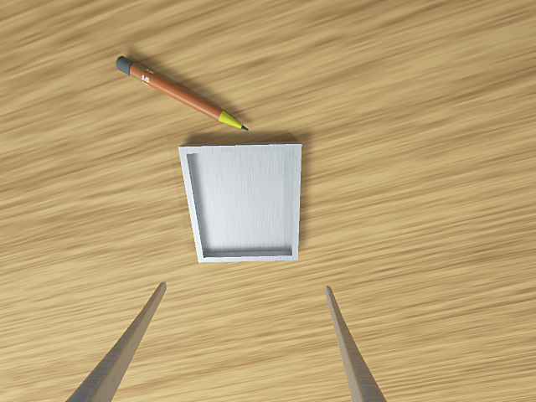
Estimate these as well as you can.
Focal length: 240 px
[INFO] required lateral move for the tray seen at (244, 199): left
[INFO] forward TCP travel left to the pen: 0.117 m
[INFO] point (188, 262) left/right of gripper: left
